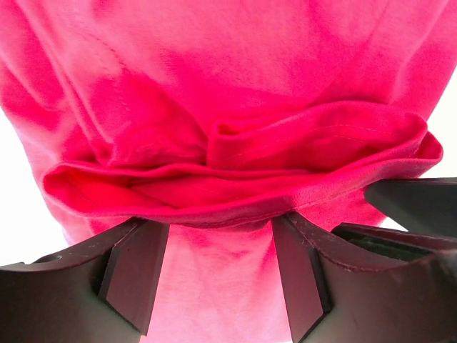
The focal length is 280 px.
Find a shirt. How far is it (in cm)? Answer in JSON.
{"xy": [235, 161], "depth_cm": 12.4}
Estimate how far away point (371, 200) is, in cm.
14.7
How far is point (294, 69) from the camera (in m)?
0.113
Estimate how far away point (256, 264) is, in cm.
17.1
